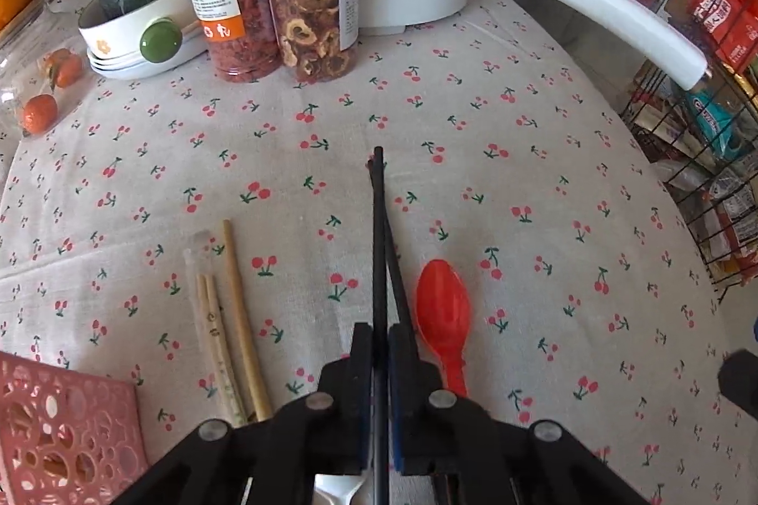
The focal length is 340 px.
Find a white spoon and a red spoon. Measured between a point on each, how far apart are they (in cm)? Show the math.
White spoon: at (337, 489), depth: about 11.9 cm
Red spoon: at (441, 296), depth: about 16.0 cm
Offset across the image: about 9.4 cm
Depth offset = 16.0 - 11.9 = 4.1 cm
Straight-line distance = sqrt(offset across the image^2 + depth offset^2) = sqrt(9.4^2 + 4.1^2) = 10.3 cm
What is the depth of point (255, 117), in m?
0.20
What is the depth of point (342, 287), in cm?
16.8
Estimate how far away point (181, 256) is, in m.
0.17
